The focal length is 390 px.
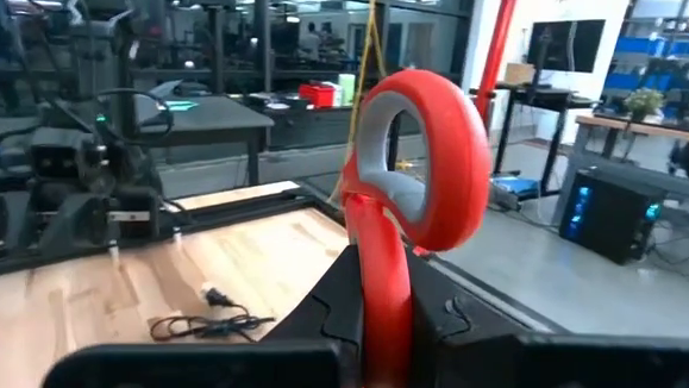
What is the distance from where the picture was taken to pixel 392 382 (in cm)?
7.6

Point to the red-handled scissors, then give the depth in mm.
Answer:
(408,207), 82 mm

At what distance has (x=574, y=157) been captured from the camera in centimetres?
299.2

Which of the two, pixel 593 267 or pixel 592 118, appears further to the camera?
pixel 592 118

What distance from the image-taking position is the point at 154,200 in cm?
66.8

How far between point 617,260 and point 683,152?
924 mm

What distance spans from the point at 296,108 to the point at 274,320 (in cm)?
219.8

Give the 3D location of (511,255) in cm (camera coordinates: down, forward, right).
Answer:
(41.5, 261.8, 112.6)

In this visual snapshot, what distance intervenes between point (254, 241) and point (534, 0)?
5414 mm

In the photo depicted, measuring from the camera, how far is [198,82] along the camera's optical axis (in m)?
1.484

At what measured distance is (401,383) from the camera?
7.7 centimetres

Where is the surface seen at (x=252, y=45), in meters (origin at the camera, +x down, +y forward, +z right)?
(-1.438, 3.723, -0.890)

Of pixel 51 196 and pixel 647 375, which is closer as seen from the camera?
pixel 647 375

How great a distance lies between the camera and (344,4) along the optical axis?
408.7 centimetres

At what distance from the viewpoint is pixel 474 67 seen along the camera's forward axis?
5.425 m

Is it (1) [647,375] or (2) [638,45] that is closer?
(1) [647,375]

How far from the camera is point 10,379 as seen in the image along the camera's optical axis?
0.410 metres

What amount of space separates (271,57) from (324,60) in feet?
1.955
